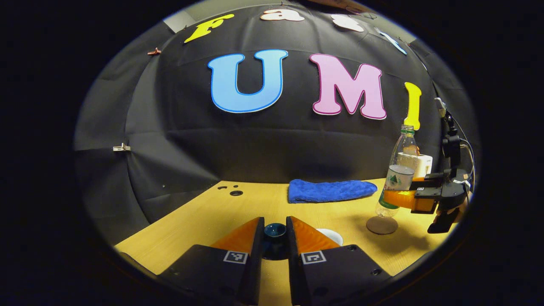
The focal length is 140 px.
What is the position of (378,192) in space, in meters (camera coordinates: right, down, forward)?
(0.415, 0.170, 0.383)

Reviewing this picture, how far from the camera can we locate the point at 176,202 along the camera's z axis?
21.76 inches

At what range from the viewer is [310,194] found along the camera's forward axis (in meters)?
0.44

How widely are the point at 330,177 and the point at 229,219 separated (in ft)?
1.45

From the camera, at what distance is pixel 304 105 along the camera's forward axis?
17.65 inches

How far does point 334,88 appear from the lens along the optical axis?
40.2cm

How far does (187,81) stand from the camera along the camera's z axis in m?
0.43

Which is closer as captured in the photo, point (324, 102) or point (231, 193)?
point (324, 102)

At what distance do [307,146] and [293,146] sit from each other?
5.6 centimetres

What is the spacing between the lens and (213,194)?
0.50 m

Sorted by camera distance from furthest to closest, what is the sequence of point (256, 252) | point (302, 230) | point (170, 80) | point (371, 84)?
1. point (170, 80)
2. point (371, 84)
3. point (302, 230)
4. point (256, 252)

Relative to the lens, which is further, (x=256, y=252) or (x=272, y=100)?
(x=272, y=100)

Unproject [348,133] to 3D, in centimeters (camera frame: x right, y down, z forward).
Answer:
(29.8, -9.3, 45.7)

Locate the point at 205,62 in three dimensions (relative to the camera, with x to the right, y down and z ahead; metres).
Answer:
(-0.294, -0.463, 0.405)

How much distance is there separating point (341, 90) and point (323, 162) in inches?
13.11

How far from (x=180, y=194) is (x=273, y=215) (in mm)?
556

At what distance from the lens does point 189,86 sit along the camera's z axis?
1.451ft

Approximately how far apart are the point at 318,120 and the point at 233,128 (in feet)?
1.06

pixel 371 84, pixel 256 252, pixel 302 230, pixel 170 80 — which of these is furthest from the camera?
pixel 170 80

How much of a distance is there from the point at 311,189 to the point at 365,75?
0.59 meters

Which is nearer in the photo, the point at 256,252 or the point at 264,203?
the point at 256,252

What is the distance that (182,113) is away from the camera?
1.601ft

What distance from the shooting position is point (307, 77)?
413mm
